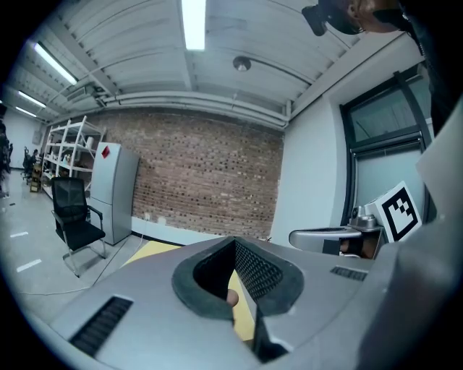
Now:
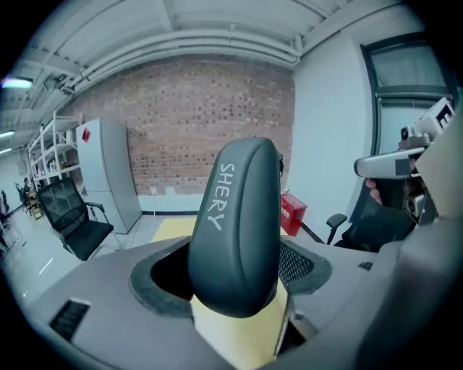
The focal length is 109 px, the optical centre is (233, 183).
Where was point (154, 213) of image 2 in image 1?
[142, 236]
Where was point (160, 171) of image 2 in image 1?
[158, 201]
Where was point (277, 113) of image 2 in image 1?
[265, 169]
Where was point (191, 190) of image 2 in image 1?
[180, 224]
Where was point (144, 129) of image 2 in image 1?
[153, 163]
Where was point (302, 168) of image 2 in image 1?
[283, 219]
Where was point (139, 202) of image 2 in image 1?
[131, 222]
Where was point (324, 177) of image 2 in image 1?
[300, 228]
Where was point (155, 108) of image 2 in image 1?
[167, 149]
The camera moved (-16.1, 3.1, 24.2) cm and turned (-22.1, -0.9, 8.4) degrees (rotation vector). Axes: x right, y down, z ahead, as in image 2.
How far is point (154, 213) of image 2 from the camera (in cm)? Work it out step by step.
Same point in image 1: (142, 236)
Lens distortion: too large to triangulate
Depth ~ 156.9 cm
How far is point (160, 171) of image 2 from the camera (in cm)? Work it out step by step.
Same point in image 1: (158, 201)
Lens distortion: too large to triangulate
Depth ~ 144.9 cm
